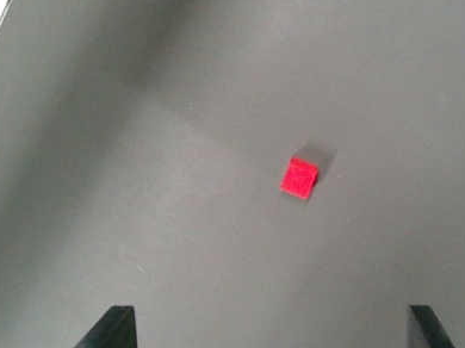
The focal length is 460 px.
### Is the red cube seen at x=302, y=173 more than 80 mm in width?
No

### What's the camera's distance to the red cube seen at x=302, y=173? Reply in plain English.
The red cube seen at x=302, y=173 has a depth from the camera of 0.55 m.

